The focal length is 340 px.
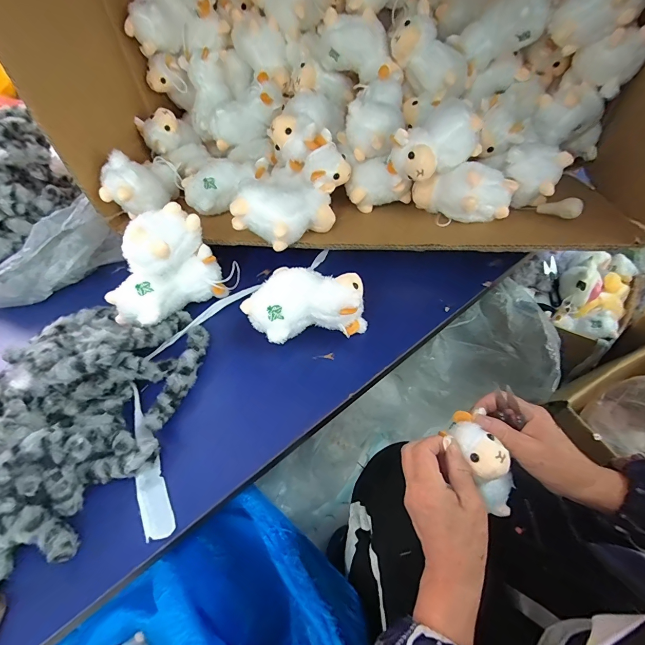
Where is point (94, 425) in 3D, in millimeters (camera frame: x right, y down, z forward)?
(-208, 95, 315)

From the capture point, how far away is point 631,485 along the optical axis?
30.1 centimetres

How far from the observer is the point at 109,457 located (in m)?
0.306

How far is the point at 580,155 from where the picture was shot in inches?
20.34

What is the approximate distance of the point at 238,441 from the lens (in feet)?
1.208

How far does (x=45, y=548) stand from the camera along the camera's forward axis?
0.883ft

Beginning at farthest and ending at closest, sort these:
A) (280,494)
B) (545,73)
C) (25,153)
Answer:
(280,494)
(545,73)
(25,153)

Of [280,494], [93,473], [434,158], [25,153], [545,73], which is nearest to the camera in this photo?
[93,473]

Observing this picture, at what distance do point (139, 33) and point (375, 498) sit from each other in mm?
729

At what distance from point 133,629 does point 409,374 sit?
67.2 cm

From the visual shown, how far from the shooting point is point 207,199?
1.547ft

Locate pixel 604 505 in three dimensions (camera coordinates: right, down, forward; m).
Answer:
(0.254, 0.165, 0.311)

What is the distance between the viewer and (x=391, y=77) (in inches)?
17.73

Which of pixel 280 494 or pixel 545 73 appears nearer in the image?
pixel 545 73

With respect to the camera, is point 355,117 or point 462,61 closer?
point 355,117

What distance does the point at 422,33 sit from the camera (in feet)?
1.456

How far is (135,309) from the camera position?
37.2 cm

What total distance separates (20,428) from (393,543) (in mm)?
409

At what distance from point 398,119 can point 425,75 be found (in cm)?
10.1

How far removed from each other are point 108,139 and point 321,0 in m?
0.361

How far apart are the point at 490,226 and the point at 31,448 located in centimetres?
52.0

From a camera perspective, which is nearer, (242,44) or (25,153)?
(25,153)

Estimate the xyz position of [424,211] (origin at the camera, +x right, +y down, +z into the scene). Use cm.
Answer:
(13.8, -15.1, 46.8)
